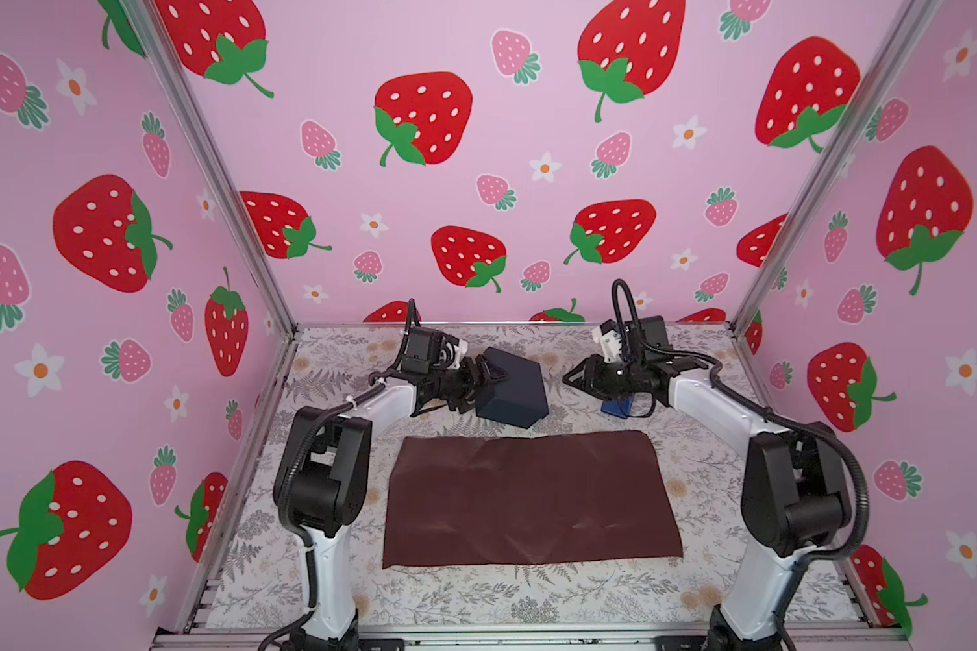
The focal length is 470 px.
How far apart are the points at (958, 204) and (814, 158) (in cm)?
31.9
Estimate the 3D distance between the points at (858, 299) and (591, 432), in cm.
55.4
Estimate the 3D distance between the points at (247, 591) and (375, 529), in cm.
23.5
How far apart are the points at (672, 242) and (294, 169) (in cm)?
83.9
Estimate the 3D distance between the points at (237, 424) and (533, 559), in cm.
69.8
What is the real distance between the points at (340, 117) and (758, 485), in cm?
90.9
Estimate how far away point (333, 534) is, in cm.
56.3
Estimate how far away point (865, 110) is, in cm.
84.2
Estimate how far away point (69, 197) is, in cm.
62.9
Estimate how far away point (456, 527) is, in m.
0.898
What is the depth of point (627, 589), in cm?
83.2
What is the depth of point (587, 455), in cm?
100.1
